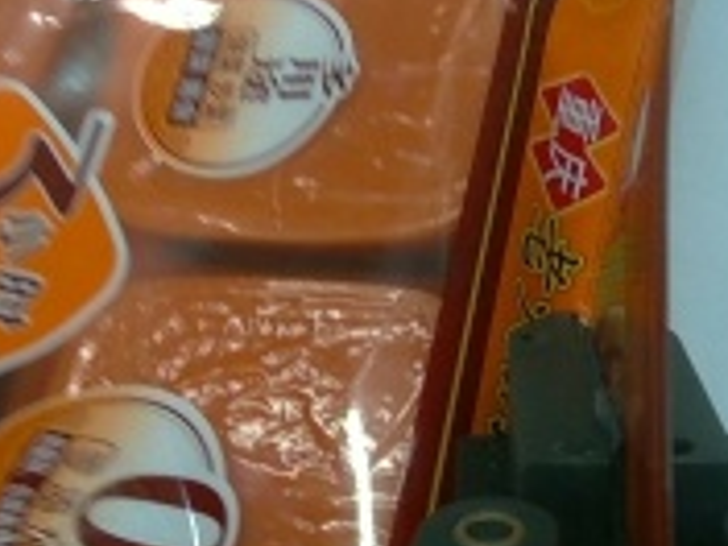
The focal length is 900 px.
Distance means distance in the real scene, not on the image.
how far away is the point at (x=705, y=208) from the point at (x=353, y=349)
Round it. 7 cm
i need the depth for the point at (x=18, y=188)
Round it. 15 cm
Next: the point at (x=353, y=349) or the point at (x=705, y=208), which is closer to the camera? the point at (x=353, y=349)
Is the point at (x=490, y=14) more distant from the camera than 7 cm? yes
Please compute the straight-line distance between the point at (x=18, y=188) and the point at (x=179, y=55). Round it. 3 cm
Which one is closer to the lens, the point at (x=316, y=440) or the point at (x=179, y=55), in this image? the point at (x=316, y=440)
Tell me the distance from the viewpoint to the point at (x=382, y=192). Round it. 14 cm
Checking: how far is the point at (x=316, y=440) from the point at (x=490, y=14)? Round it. 7 cm
